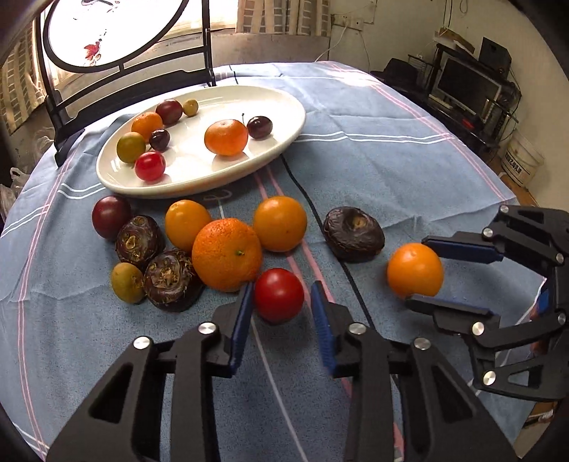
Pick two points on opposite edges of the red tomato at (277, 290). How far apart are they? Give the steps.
Real size ≈ 3.1 cm
Opposite edges: (272, 268), (285, 321)
Apparent size = sqrt((285 - 272)^2 + (321 - 268)^2) = 55 px
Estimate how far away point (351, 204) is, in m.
0.180
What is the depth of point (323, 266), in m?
0.151
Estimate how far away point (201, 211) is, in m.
0.135
